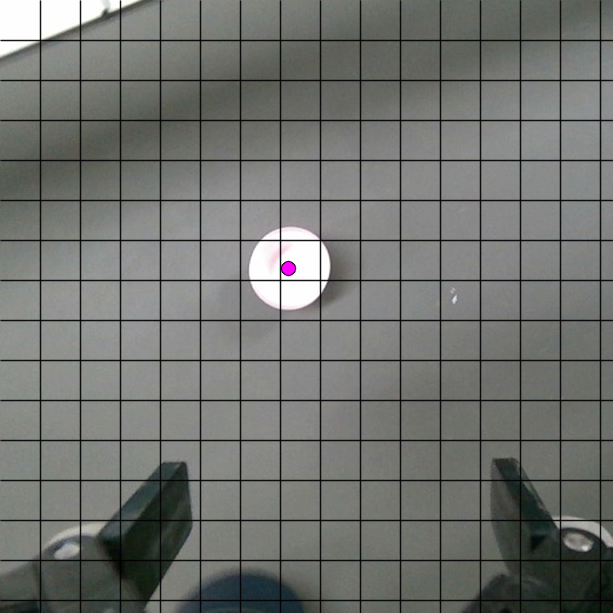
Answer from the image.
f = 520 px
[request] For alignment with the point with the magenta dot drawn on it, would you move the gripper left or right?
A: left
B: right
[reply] A
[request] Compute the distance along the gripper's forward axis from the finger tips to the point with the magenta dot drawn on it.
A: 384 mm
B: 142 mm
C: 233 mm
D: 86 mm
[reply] A
